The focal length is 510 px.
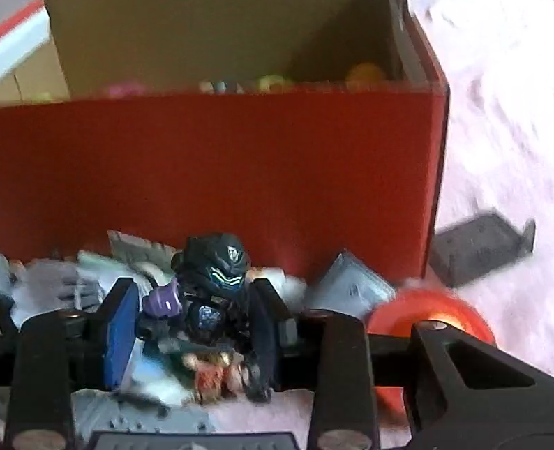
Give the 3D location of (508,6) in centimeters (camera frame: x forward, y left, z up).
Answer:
(60.4, -32.0, 27.6)

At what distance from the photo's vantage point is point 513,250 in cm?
29.3

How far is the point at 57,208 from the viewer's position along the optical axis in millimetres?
284

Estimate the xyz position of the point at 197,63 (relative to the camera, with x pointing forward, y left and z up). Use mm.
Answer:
(469, 72, 151)

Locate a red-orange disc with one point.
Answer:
(410, 310)

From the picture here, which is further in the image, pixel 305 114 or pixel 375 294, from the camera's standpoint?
pixel 375 294

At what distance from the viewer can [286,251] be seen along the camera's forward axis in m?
0.283

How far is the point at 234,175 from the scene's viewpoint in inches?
10.03

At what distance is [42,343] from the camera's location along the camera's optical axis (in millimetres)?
80

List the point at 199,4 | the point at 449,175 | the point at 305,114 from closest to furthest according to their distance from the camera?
the point at 305,114, the point at 449,175, the point at 199,4

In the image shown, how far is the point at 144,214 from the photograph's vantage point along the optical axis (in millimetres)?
278

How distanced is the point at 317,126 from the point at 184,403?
14.8 cm

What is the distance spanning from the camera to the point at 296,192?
0.256 m

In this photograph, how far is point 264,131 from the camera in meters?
0.237

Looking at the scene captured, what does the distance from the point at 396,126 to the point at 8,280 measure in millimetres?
246

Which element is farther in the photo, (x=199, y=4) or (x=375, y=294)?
(x=199, y=4)

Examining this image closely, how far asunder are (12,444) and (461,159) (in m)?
0.370

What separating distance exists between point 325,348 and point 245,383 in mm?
174
